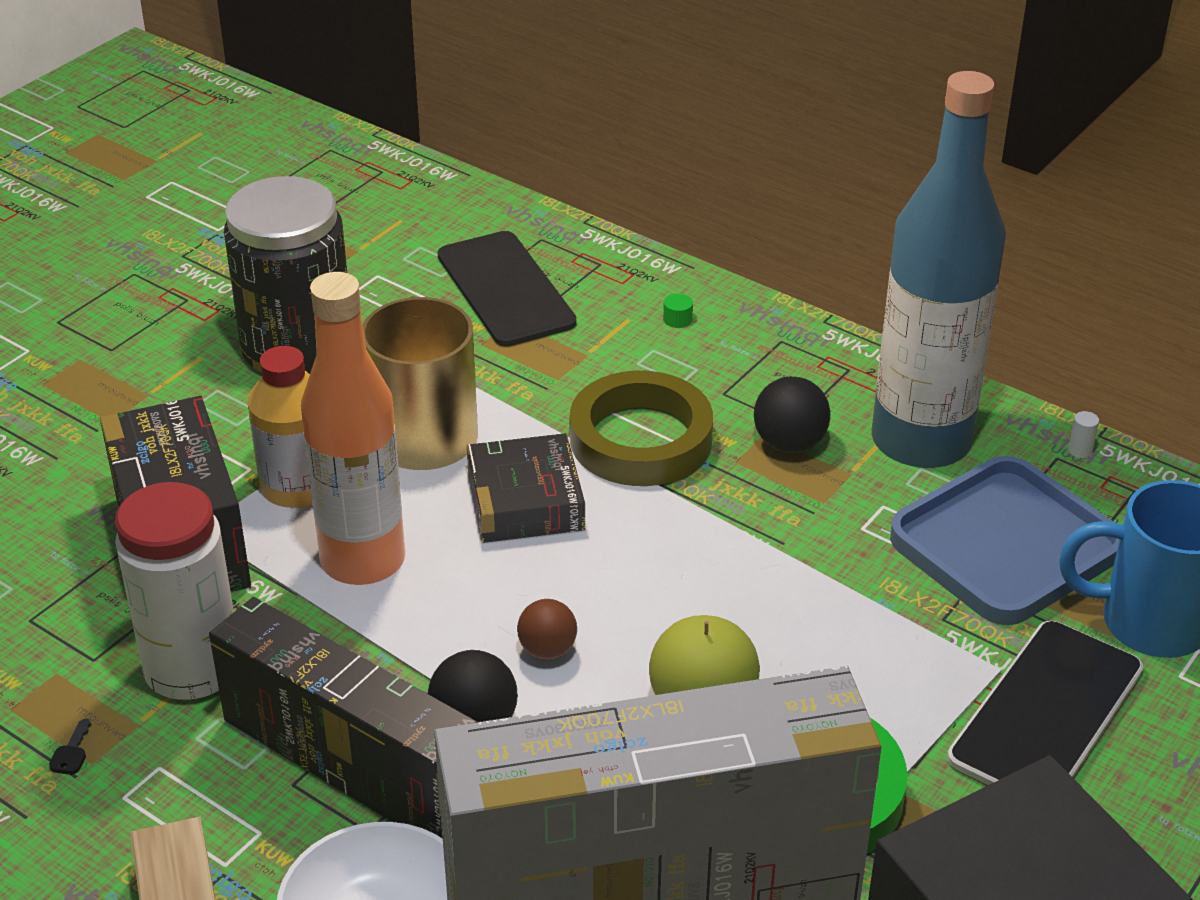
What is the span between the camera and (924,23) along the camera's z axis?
3798 mm

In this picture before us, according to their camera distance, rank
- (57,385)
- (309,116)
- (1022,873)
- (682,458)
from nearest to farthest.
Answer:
(1022,873)
(682,458)
(57,385)
(309,116)

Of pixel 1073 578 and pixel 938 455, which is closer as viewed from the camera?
pixel 1073 578

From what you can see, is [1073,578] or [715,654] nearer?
[715,654]

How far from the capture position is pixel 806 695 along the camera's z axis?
918 millimetres

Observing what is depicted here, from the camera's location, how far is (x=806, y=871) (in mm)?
944

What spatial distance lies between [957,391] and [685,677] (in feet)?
1.097

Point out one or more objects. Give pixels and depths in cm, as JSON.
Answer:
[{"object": "bottle", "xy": [280, 428], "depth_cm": 138.2}, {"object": "box", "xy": [525, 487], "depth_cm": 140.6}]

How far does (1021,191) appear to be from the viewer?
3.350m

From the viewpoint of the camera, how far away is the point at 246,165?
1.784 metres

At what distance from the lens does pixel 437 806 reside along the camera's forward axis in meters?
1.169

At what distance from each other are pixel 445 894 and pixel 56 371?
1.997 feet

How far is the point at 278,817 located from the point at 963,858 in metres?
0.413

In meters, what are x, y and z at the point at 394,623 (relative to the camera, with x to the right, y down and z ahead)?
(-0.139, 0.117, 1.341)

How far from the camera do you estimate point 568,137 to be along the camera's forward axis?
3.480m

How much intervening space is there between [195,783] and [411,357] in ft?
1.283

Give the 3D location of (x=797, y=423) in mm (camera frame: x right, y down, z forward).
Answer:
(143, -19, 1443)

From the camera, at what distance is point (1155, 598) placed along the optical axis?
1.291 meters
